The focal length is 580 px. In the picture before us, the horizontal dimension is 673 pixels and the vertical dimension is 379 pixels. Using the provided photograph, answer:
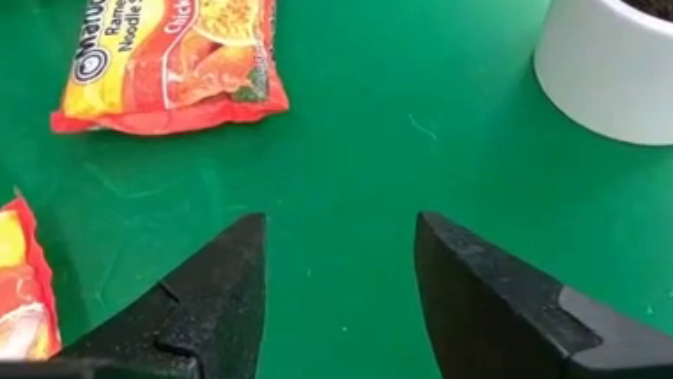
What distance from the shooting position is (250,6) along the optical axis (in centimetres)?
31.1

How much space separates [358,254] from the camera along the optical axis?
26.9cm

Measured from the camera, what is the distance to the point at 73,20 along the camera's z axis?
1.160 feet

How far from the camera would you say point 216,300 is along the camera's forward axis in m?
0.071

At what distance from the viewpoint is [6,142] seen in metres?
0.306

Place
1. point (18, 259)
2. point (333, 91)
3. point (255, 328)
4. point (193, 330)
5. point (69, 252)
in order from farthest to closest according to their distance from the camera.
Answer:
point (333, 91), point (69, 252), point (18, 259), point (255, 328), point (193, 330)

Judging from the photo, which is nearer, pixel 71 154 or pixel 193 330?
pixel 193 330

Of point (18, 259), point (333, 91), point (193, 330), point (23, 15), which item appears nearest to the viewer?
point (193, 330)

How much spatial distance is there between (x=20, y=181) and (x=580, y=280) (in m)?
0.276

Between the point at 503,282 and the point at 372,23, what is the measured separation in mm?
285

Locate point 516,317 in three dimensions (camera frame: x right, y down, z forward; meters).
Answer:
(0.022, 0.016, 0.074)

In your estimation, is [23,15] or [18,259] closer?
[18,259]

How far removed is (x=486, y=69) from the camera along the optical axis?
32.2cm

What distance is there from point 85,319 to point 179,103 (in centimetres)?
11.1

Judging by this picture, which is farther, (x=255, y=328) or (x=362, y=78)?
(x=362, y=78)

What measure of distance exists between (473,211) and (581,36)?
3.73 inches

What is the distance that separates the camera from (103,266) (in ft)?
0.878

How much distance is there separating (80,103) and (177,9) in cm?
7.4

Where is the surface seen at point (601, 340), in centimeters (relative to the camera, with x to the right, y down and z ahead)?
(2.9, 1.6, 6.6)

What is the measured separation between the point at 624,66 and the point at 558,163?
0.054 metres

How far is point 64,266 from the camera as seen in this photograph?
0.880ft

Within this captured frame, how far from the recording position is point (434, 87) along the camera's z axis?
12.44 inches

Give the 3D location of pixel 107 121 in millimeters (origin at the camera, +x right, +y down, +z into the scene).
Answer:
(-118, -35, 287)
